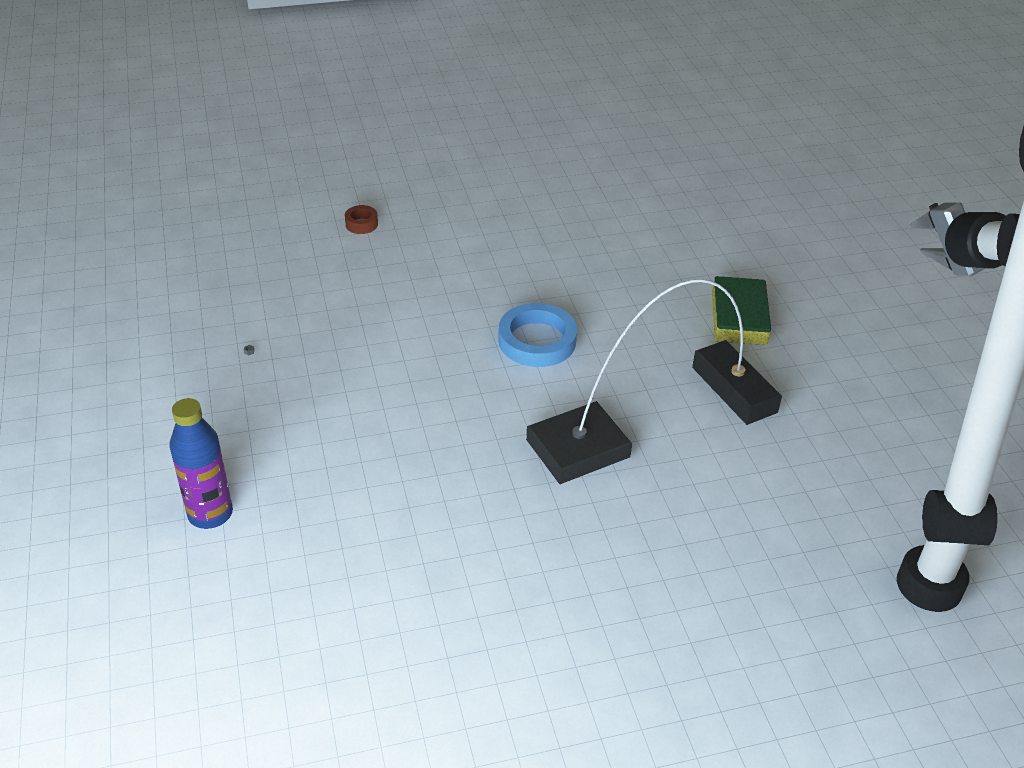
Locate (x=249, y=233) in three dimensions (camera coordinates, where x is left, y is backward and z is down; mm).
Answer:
(399, -1775, -229)

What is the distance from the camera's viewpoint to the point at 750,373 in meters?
1.520

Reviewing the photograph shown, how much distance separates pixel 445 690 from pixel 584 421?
1.318 feet

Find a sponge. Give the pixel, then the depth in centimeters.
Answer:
(749,309), 162.3 centimeters

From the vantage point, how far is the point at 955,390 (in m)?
1.556

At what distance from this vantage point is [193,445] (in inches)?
49.83

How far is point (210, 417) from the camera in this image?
1484mm

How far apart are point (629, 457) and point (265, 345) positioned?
521 millimetres

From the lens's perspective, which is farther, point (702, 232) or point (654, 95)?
point (654, 95)

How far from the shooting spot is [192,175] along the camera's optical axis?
6.189 feet

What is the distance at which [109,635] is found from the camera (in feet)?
4.073

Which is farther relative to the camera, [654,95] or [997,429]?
[654,95]

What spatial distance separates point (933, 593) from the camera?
126.9cm

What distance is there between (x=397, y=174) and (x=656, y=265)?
46.4cm

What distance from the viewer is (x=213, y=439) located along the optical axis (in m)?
1.283

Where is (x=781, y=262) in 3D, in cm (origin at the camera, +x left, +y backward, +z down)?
(-40.5, -175.4, -18.3)

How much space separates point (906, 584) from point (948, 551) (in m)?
0.072

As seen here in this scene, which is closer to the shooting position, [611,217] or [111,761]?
[111,761]
